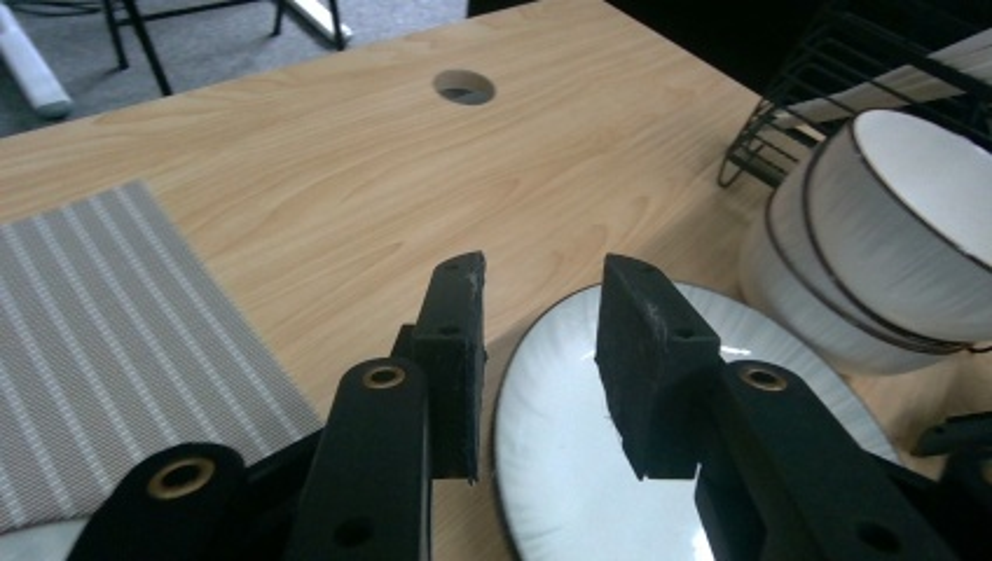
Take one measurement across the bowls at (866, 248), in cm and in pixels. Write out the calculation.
Actual size: about 12.7 cm
Endpoints: (866, 111), (866, 372)
Size in the image = 372 - 111 = 261 px
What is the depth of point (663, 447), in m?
0.080
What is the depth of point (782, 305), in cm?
25.2
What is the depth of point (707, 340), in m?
0.074
